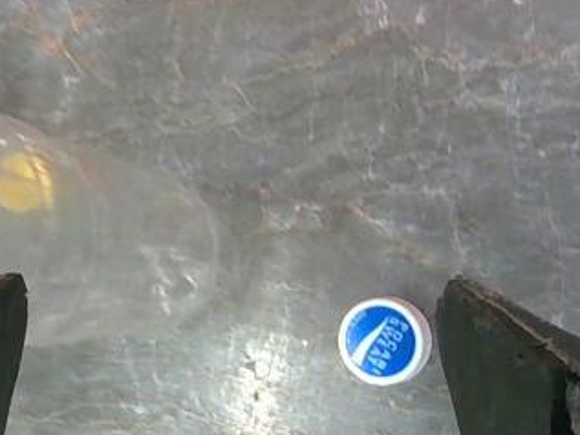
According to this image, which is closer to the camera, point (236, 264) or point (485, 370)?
point (485, 370)

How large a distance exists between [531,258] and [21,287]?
0.568ft

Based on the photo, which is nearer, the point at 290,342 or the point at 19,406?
the point at 290,342

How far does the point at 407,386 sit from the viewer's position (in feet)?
0.85

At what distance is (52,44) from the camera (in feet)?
1.08

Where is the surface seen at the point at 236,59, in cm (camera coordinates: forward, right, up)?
(29.6, -2.2, 6.6)

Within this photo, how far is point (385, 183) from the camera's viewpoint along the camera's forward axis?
10.62 inches

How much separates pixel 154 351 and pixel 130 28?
14.3 centimetres

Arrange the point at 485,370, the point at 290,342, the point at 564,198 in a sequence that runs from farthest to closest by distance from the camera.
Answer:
the point at 290,342
the point at 564,198
the point at 485,370

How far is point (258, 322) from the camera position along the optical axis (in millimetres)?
279

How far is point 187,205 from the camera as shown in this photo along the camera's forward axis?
29.4 cm

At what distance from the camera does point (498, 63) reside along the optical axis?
262mm

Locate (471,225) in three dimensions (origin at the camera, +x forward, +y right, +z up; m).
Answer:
(0.258, 0.064, -0.003)

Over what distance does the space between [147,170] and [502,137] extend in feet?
0.47

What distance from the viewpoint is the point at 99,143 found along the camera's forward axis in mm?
312

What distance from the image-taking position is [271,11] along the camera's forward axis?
0.965ft

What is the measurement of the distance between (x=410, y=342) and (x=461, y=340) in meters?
0.11

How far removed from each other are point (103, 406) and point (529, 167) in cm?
19.2

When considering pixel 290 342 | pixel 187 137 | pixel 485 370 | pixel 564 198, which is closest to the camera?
pixel 485 370

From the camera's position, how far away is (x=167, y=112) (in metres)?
0.30

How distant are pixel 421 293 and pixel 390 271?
0.01 meters

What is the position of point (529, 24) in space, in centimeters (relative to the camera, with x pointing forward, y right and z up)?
(26.0, 8.5, 6.9)

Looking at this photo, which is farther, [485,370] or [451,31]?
[451,31]
